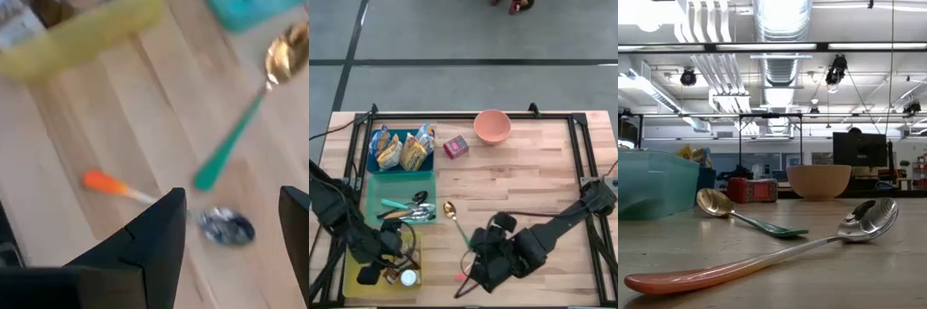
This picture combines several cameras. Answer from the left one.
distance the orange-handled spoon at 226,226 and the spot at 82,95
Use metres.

I'd say 0.195 metres.

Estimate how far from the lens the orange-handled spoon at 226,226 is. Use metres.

It's about 0.275 metres away.

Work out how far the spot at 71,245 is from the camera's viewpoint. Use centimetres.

30.5 centimetres.

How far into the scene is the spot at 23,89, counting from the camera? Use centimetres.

33.9 centimetres or so.

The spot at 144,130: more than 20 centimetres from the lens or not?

yes

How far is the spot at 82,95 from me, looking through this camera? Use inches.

13.0 inches or so.

